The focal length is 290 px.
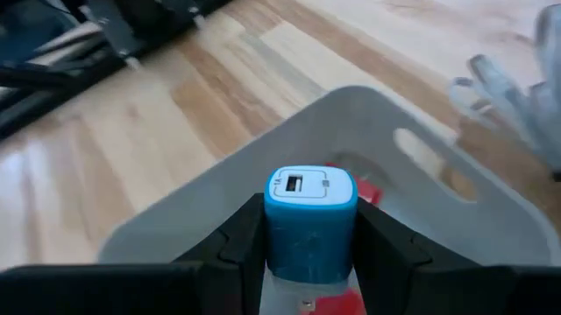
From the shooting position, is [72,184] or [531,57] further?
[72,184]

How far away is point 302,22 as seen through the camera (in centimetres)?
36.6

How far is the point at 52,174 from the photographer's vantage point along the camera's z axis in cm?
32.5

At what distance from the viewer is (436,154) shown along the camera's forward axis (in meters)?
0.18

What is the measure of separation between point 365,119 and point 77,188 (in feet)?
0.99

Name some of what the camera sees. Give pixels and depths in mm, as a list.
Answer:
- blue block [310,222]: 82 mm
- white bin [412,139]: 185 mm

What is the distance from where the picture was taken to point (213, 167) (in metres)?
0.17

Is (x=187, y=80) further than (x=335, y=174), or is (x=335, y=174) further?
(x=187, y=80)

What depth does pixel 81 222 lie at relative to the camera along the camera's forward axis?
0.911ft

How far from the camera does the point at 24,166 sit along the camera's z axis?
1.130 ft

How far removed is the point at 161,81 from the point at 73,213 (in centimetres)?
18.5

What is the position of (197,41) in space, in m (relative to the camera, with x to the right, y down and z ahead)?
(-0.117, -0.165, 0.397)

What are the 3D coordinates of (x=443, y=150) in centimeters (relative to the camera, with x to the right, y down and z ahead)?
(9.0, -0.4, 15.6)

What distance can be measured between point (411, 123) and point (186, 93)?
0.27 metres

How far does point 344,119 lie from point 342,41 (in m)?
0.17

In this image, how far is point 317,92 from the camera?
296 mm

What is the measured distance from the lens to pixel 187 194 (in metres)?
0.17
